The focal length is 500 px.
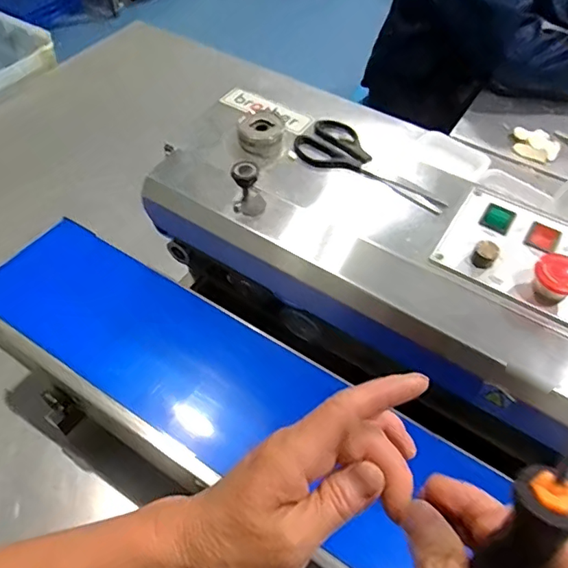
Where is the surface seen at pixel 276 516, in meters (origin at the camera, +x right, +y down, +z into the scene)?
(-0.003, 0.107, 0.232)

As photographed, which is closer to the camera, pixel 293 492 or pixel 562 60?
pixel 293 492

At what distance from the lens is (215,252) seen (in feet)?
1.64

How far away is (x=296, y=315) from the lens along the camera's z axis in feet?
1.66

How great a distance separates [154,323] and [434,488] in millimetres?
401

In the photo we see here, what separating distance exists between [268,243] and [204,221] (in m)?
0.07

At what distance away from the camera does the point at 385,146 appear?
0.87 metres

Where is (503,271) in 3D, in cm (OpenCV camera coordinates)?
(18.6, -1.0, 42.7)

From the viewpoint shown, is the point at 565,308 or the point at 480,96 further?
the point at 480,96

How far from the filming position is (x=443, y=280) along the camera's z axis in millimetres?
435

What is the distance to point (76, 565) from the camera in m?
0.25

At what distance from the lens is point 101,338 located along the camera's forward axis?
1.864 feet

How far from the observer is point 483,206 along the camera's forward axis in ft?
1.54

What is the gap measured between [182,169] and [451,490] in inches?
15.03

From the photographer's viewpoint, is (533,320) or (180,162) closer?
(533,320)

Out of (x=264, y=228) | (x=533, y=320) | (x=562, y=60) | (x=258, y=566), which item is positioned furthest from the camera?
(x=562, y=60)

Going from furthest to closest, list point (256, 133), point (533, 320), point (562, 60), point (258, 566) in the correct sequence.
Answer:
point (562, 60) → point (256, 133) → point (533, 320) → point (258, 566)

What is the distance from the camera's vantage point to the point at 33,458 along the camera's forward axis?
0.58 meters

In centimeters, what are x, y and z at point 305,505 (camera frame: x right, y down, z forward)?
(1.0, 10.5, 23.9)

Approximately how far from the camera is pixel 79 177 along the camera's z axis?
88.2cm

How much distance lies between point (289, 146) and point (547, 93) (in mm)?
726

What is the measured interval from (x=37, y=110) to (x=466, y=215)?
3.022 feet

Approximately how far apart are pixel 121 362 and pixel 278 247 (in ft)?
0.79
